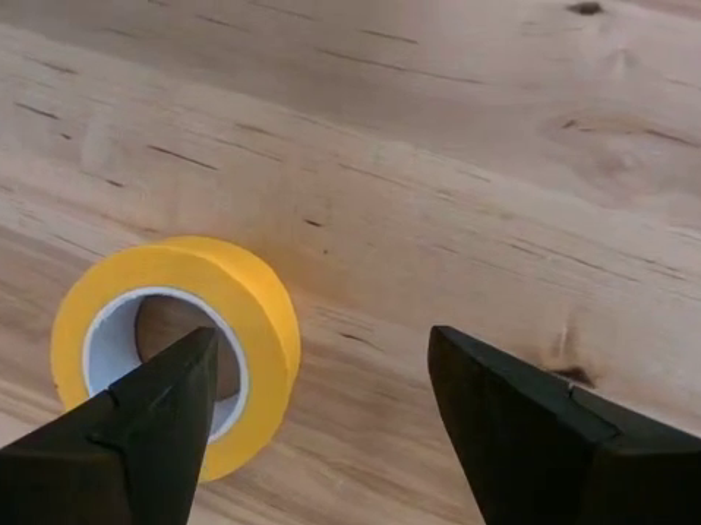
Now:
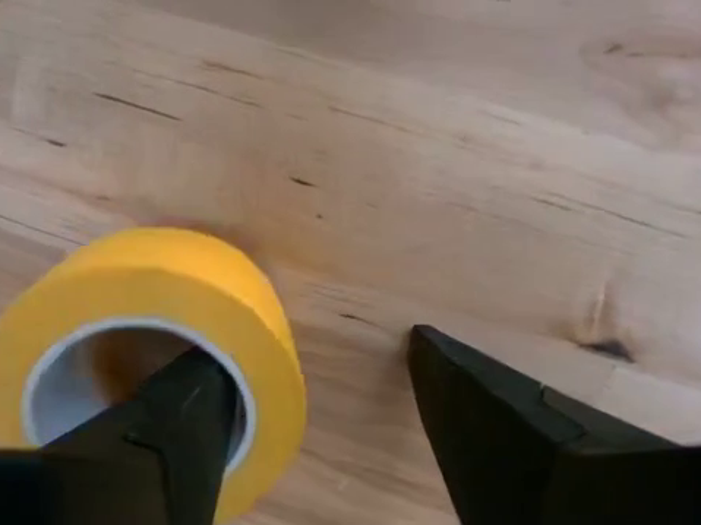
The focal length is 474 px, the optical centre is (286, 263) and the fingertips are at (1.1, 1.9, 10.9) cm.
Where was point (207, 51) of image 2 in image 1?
[239, 116]
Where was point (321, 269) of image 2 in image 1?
[326, 296]
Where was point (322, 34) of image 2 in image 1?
[332, 106]
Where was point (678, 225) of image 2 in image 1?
[629, 271]
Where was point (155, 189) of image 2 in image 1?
[193, 224]
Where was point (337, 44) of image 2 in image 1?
[344, 114]
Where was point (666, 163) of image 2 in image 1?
[616, 218]
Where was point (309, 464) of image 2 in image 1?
[311, 463]
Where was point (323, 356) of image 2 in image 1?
[325, 368]
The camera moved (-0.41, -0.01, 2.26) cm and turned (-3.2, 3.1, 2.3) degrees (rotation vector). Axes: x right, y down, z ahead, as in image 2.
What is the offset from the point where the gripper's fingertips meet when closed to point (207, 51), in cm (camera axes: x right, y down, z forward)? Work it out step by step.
Same point in image 1: (239, 116)
Lens distortion: small
Without the rotation = (239, 116) rotated by (3.2, -3.1, -2.3) degrees = (205, 88)
Disparity in y = 88 - 51 = 37 px
Pixels from centre = 88 - 263 = -175 px
Depth = (focal length × move down - pixels from centre × move ahead) / disparity = (474 × (-0.01) - (-175) × 2.26) / 37 = (-4.74 - (-395.5)) / 37 = 390.76 / 37 = 10.6 cm
Right of the camera = (x - centre x) × depth / focal length = (207 - 286) × 10.6 / 474 = -1.8 cm
Down from the camera = (y - centre y) × depth / focal length = (51 - 263) × 10.6 / 474 = -4.7 cm
Offset = (right, down, depth) - fingertips = (-1.8, -4.7, 10.6) - (1.1, 1.9, 10.9) = (-2.9, -6.6, -0.3) cm
Is that point where the fingertips would close? no
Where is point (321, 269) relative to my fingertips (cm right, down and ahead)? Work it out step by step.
Same point in image 1: (326, 296)
Lens distortion: small
Without the rotation = (326, 296) rotated by (3.2, -3.1, -2.3) degrees = (301, 268)
Disparity in x = 301 - 321 = -20 px
Pixels from centre = 301 - 286 = 15 px
Depth = (focal length × move right - pixels from centre × move ahead) / disparity = (474 × (-0.41) - 15 × 2.26) / (-20) = (-194.34 - 33.9) / (-20) = -228.24 / (-20) = 11.4 cm
Right of the camera = (x - centre x) × depth / focal length = (321 - 286) × 11.4 / 474 = 0.8 cm
Down from the camera = (y - centre y) × depth / focal length = (269 - 263) × 11.4 / 474 = 0.1 cm
Offset = (right, down, depth) - fingertips = (0.8, 0.1, 11.4) - (1.1, 1.9, 10.9) = (-0.3, -1.8, 0.5) cm
Is that point where the fingertips would close? maybe
